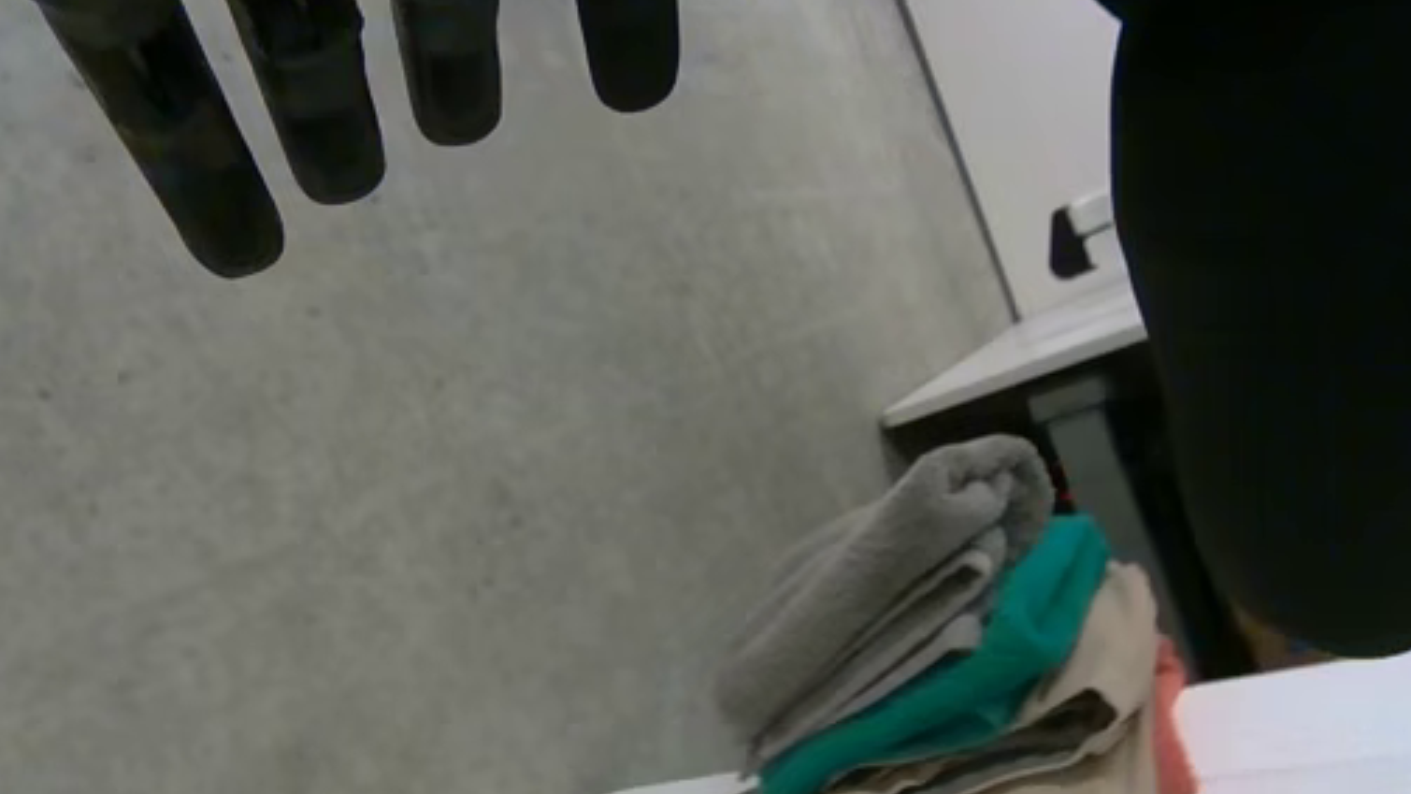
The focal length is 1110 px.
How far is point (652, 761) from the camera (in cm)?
106.4
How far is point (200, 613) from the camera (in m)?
0.720
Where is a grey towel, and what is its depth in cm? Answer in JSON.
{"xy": [885, 596], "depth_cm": 57.9}
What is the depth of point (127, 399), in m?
0.718
